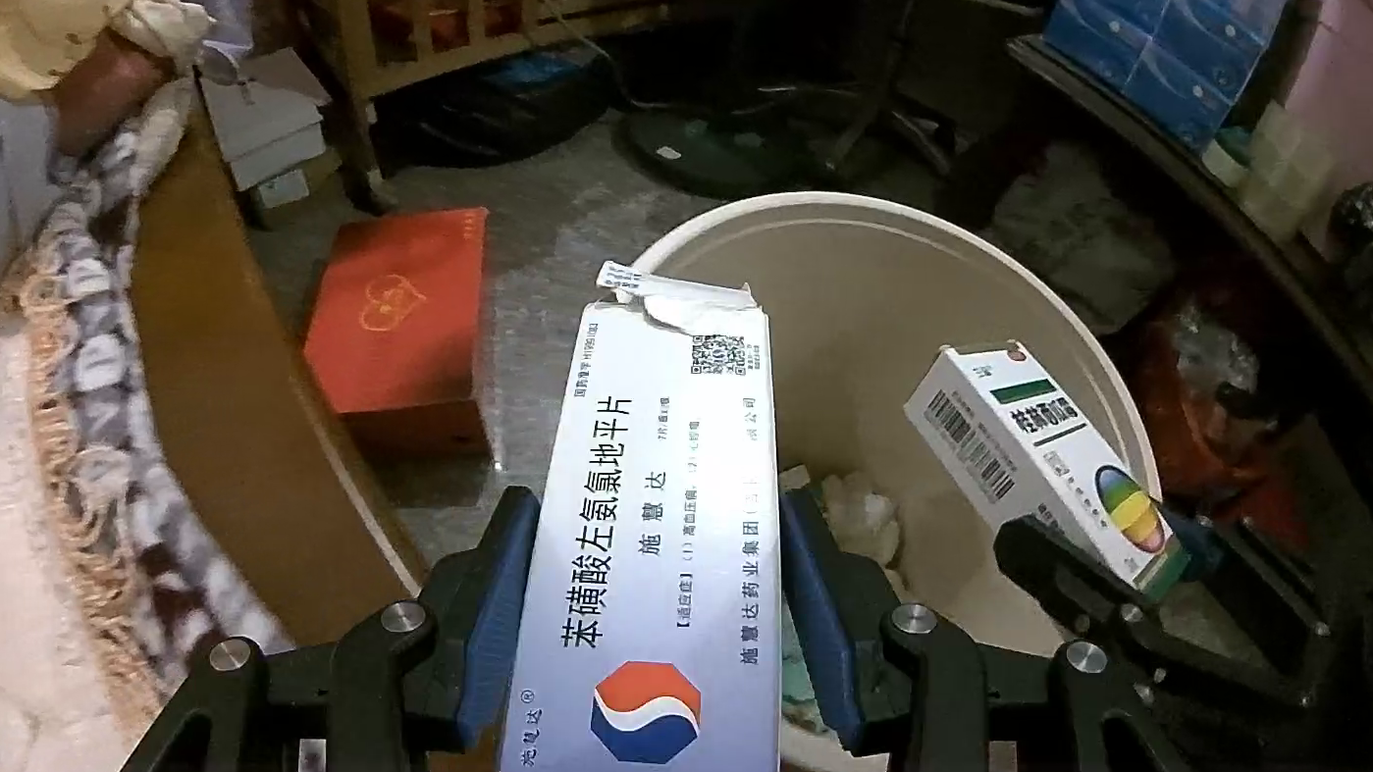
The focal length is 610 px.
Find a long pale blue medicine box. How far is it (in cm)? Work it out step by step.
Pixel: (657, 564)
Edge pixels: (539, 524), (779, 561)
Span in the image = √((779 − 539)² + (561 − 524)²) = 243 px
Actual span ≈ 4.5 cm
Depth = focal length × actual span / span in the image = 610 × 4.5 / 243 = 11.3 cm
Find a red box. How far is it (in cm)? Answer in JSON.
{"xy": [401, 338], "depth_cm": 63.8}
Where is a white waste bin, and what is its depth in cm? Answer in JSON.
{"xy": [990, 270], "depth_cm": 28.3}
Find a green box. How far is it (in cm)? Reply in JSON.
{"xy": [1039, 456], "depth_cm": 14.1}
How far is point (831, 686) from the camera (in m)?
0.075
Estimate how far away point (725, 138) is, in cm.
105.3
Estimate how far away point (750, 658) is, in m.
0.092
